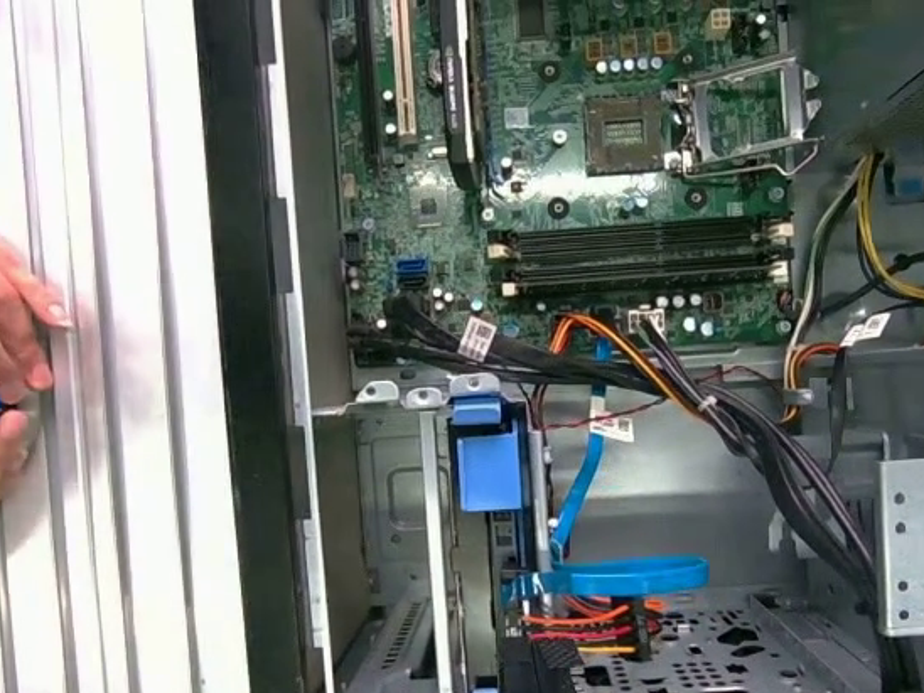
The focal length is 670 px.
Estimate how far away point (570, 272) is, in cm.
36.0
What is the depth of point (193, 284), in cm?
39.7
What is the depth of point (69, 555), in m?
0.407
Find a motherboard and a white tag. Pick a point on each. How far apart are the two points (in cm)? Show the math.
Motherboard: at (518, 193), depth: about 36.7 cm
White tag: at (481, 333), depth: about 30.0 cm
Gap in the image plane: about 8.7 cm
Depth gap = 36.7 - 30.0 = 6.7 cm
Distance = sqrt(gap in the image plane^2 + depth gap^2) = sqrt(8.7^2 + 6.7^2) = 11.0 cm
